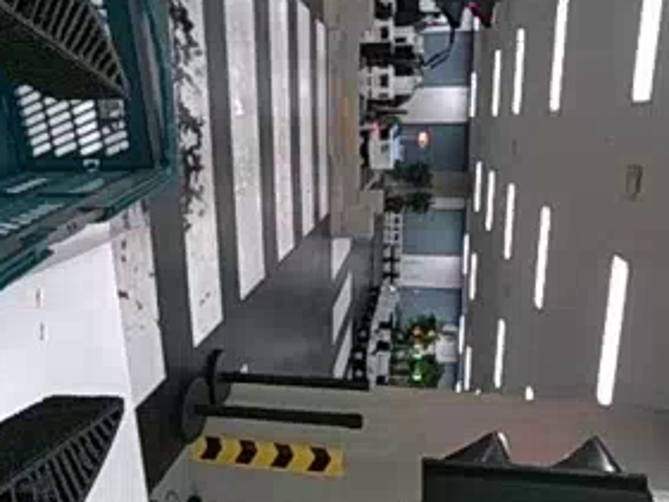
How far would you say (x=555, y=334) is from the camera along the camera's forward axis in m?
5.727

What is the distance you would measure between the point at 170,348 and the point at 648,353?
3077 millimetres

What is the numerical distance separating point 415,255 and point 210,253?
1138.6 cm

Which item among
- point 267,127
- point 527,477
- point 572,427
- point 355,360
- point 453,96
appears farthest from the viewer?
point 453,96

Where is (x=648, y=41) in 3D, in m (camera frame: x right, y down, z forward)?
(2.160, -1.446, 3.579)

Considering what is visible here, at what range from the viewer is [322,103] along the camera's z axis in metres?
5.972

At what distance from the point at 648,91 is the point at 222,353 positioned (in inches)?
132.29

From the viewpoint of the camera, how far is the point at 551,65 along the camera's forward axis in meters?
6.282

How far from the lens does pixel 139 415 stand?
7.073ft

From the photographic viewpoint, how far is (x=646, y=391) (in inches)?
138.75

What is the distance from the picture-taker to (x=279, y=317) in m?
4.373

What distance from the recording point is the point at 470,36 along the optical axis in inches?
498.89

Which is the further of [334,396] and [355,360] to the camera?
[355,360]

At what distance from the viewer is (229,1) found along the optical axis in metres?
3.000

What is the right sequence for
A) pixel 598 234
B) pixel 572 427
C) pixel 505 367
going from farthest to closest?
pixel 505 367 → pixel 598 234 → pixel 572 427

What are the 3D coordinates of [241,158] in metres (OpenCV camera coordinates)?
(-0.602, -0.601, 3.317)

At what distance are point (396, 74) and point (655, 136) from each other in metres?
6.515

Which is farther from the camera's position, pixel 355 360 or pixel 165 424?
pixel 355 360

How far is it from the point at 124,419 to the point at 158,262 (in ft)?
5.550

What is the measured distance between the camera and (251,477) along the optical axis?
8.678 ft

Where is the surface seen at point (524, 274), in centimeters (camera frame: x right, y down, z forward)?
(267.4, 33.5, 734.8)
